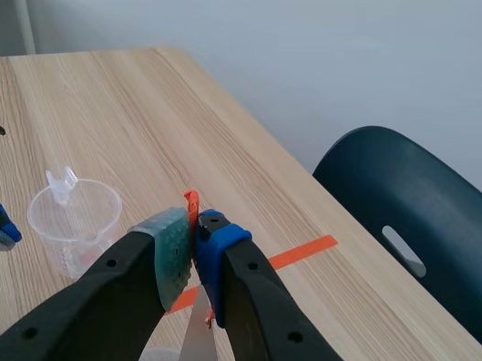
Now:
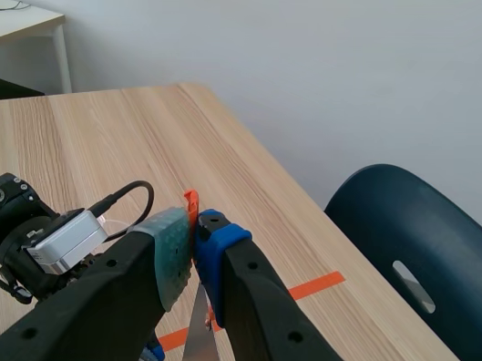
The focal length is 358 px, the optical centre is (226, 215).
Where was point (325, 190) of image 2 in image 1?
[307, 163]
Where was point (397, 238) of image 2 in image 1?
[387, 202]
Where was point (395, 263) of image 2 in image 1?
[385, 227]
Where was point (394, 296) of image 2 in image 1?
[387, 259]
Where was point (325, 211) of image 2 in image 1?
[314, 175]
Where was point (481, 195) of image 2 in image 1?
[463, 164]
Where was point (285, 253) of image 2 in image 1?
[274, 218]
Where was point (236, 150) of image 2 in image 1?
[218, 115]
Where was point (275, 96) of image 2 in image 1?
[256, 64]
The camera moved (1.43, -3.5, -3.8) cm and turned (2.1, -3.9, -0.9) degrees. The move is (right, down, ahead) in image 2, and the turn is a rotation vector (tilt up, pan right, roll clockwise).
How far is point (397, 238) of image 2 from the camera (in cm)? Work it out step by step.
In image 1: (387, 202)
Lens distortion: small
Corrected for the turn = (387, 202) rotated by (-2.1, 3.9, 0.9) degrees = (417, 218)
Shift in x = 417 - 397 = 20 px
Pixels from centre = 417 - 226 = 191 px
Depth = (focal length * move right - pixels from centre * move ahead) / shift = (358 * 1.43 - 191 * (-3.8)) / 20 = (511.94 - (-725.8)) / 20 = 1237.74 / 20 = 61.9 cm
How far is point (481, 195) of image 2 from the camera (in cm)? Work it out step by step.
In image 1: (463, 164)
Lens distortion: too large to triangulate
Depth ~ 87.0 cm
